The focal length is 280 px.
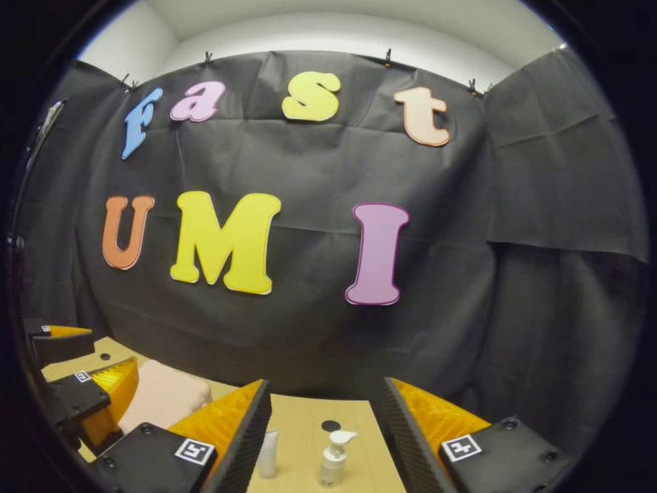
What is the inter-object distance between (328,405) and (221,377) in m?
0.379

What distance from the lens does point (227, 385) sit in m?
0.766

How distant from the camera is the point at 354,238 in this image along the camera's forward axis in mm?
809

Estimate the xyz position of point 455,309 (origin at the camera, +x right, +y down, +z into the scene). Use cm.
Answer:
(41.7, 21.9, 81.6)

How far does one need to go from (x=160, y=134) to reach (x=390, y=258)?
3.244 feet

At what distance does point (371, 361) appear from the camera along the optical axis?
31.30 inches

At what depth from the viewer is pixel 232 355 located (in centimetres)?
78.0

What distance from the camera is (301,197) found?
81.4 centimetres

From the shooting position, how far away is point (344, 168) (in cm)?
83.1

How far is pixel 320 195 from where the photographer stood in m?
0.817

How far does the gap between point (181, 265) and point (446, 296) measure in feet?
2.792

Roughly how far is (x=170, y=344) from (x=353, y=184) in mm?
853

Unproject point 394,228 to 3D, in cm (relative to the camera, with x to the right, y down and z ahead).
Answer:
(19.5, -6.4, 80.5)

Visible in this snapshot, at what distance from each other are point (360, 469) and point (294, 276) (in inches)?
24.71

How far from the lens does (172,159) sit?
2.772ft

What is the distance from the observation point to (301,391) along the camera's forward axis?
2.570 ft

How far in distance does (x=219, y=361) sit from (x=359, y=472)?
586mm

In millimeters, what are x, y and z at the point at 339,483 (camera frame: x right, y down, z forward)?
(29, 570, 382)
